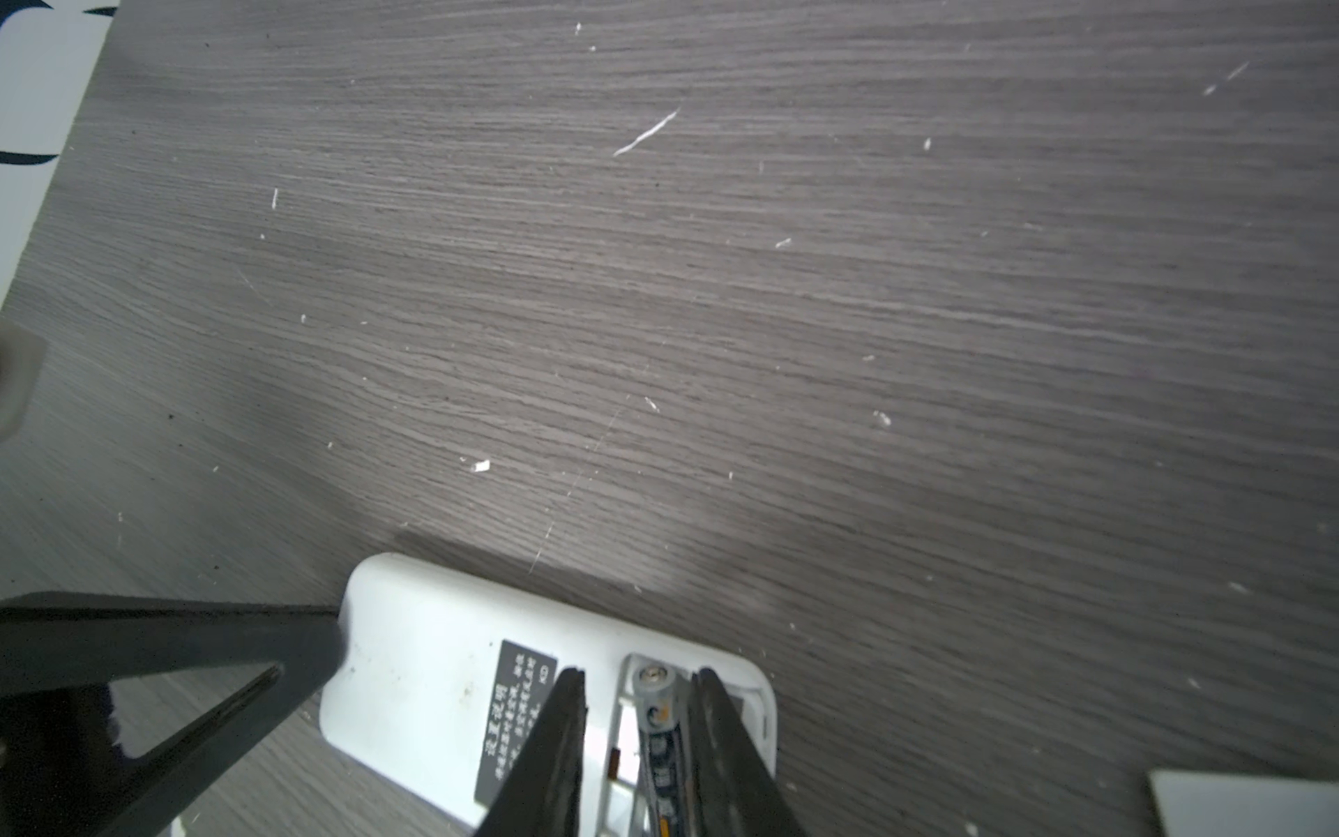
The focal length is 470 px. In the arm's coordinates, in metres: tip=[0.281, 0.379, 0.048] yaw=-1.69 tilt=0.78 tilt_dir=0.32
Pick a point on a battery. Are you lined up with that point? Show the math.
Battery: at (657, 687)
Going straight down, the gripper lands at: (635, 692)
Gap right in the picture ≈ 0.009 m
Gap up in the picture ≈ 0.004 m
Picture right, in the arm's axes = (cos(yaw), sin(yaw)) = (cos(-1.69), sin(-1.69)) = (-0.119, -0.993)
Picture up, in the arm's axes = (-sin(yaw), cos(yaw)) = (0.993, -0.119)
Move = gap right × picture right + gap up × picture up = 0.009 × (-0.119, -0.993) + 0.004 × (0.993, -0.119) = (0.003, -0.009) m
New position = tip + move = (0.281, 0.379) + (0.003, -0.009) = (0.284, 0.370) m
Length of the move = √(0.003² + (-0.009)²) = 0.009 m
Lined up (within 0.02 m)? 0.009 < 0.02, so yes
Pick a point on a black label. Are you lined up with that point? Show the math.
Black label: at (527, 672)
Going straight down, the gripper lands at: (635, 692)
Gap right in the picture ≈ -0.036 m
Gap up in the picture ≈ -0.003 m
Picture right, in the arm's axes = (cos(yaw), sin(yaw)) = (cos(-1.69), sin(-1.69)) = (-0.119, -0.993)
Picture up, in the arm's axes = (-sin(yaw), cos(yaw)) = (0.993, -0.119)
Move = gap right × picture right + gap up × picture up = -0.036 × (-0.119, -0.993) + (-0.003) × (0.993, -0.119) = (0.001, 0.036) m
New position = tip + move = (0.281, 0.379) + (0.001, 0.036) = (0.282, 0.415) m
Length of the move = √(0.001² + 0.036²) = 0.036 m
Lined up (within 0.02 m)? 0.036 ≥ 0.02, so no
